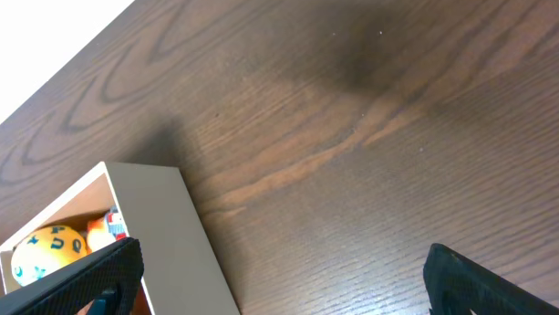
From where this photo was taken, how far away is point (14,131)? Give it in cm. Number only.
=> 51.1
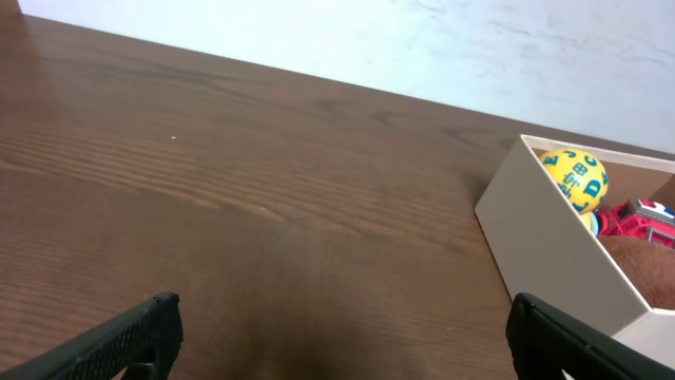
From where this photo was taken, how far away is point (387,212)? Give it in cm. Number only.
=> 36.0
